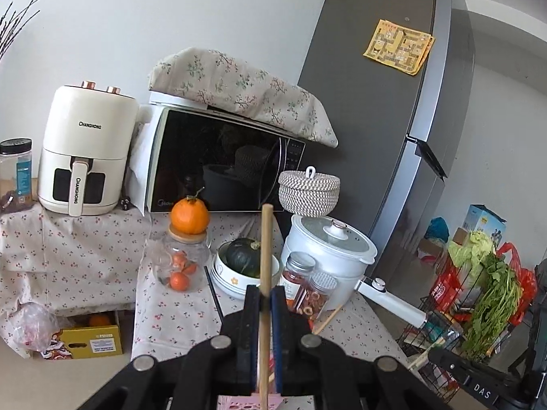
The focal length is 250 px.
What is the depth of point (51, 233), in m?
0.409
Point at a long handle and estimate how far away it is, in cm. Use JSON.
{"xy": [79, 169], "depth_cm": 37.6}
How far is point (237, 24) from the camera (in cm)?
67.9
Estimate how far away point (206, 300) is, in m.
0.508
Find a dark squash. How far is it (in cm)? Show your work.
Location: (243, 252)
Endpoints: (242, 274), (243, 237)
Span in pixels = √((243 - 242)² + (274 - 237)²) = 37 px
Physical span ≈ 8.5 cm
Depth = focal length × physical span / span in pixels = 250 × 8.5 / 37 = 57.4 cm
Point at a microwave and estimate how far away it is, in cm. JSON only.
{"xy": [229, 159], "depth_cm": 60.6}
